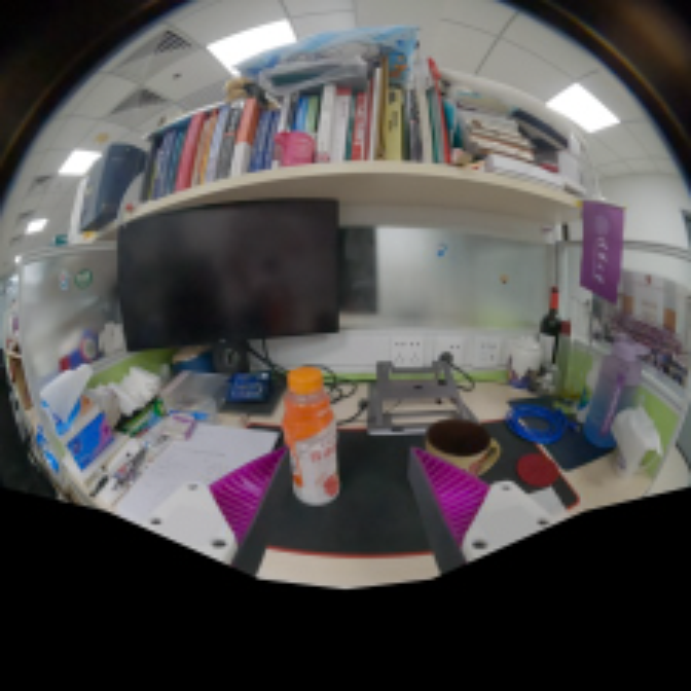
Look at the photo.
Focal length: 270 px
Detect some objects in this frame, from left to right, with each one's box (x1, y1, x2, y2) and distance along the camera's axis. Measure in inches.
- white paper sheet: [114, 423, 278, 524]; 15.7 in
- black monitor: [117, 201, 339, 352]; 21.3 in
- book: [176, 111, 204, 191]; 17.0 in
- book: [216, 102, 244, 179]; 16.9 in
- book: [231, 99, 259, 176]; 16.6 in
- book: [247, 108, 271, 173]; 16.8 in
- orange juice bottle: [284, 367, 339, 506]; 10.2 in
- book: [352, 93, 367, 160]; 15.8 in
- brown cup: [426, 420, 500, 475]; 12.8 in
- blue cable coil: [506, 404, 571, 444]; 19.6 in
- red round coaster: [515, 453, 558, 487]; 12.4 in

